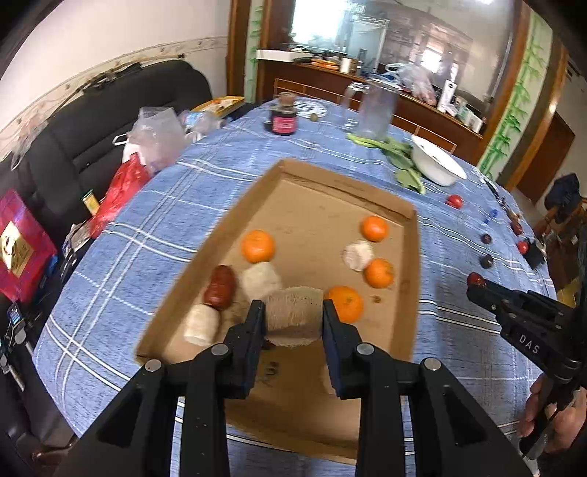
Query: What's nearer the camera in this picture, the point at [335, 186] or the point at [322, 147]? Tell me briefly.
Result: That's the point at [335, 186].
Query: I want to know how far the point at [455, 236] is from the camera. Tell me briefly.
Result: 31.3 cm, roughly.
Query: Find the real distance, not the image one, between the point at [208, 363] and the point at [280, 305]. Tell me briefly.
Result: Somewhere around 4.8 cm.
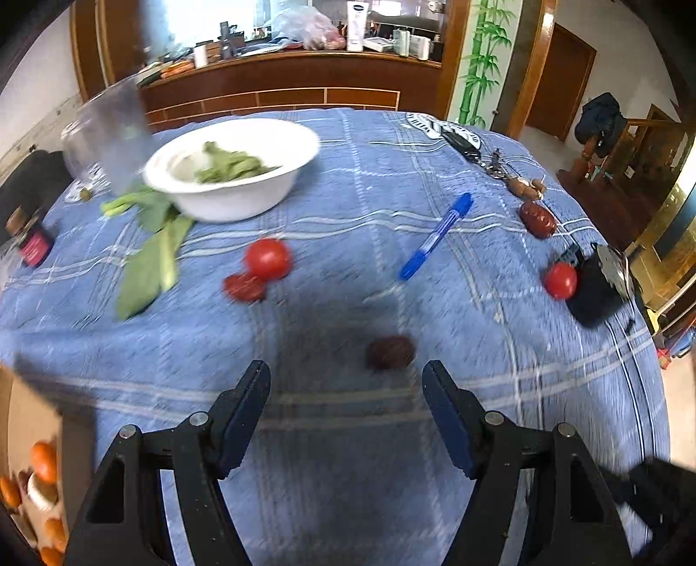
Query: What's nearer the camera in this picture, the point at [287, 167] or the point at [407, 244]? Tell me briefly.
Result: That's the point at [287, 167].
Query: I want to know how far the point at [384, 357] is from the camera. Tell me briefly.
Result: 14.1 cm, roughly.
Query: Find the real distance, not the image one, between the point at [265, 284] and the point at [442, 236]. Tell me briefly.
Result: Somewhere around 14.4 cm.
